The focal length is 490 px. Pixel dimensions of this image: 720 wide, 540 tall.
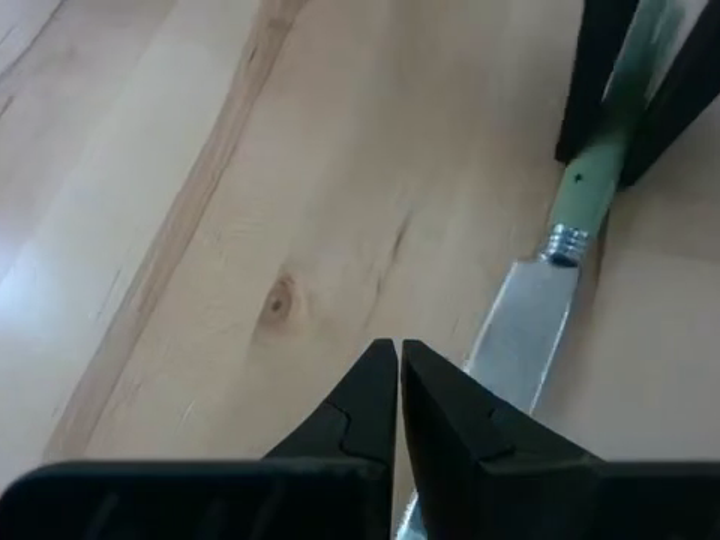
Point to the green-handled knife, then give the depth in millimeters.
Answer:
(552, 278), 131 millimeters

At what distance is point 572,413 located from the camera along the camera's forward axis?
0.394 ft

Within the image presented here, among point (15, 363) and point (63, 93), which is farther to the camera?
point (63, 93)

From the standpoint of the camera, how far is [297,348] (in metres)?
0.14

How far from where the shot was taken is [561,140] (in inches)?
5.67

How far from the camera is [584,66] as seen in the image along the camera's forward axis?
132 mm

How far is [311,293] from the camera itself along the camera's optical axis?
0.14 m

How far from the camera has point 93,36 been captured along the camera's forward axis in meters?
0.20

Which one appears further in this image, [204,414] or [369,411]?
[204,414]

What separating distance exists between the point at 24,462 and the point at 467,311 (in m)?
0.13

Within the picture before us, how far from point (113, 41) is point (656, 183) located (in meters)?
0.20

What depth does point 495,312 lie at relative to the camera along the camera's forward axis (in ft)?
0.43

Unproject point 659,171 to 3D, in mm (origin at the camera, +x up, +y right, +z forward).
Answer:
(29, 88, 143)

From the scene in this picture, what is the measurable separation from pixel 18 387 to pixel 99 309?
1.23 inches

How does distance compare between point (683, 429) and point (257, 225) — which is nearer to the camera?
point (683, 429)

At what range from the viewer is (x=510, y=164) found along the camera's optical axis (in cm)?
15.0

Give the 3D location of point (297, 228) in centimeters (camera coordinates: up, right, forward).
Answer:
(1.3, -1.9, 15.0)
